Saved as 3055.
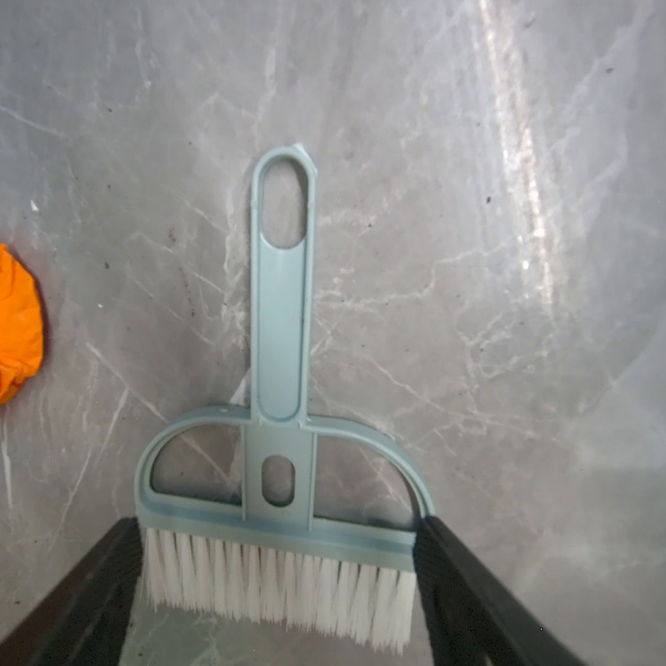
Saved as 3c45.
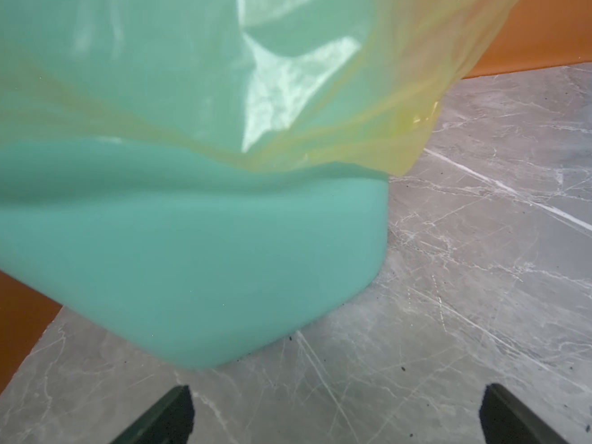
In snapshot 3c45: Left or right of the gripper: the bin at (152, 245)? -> left
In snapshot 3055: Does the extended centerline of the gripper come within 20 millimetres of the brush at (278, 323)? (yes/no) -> no
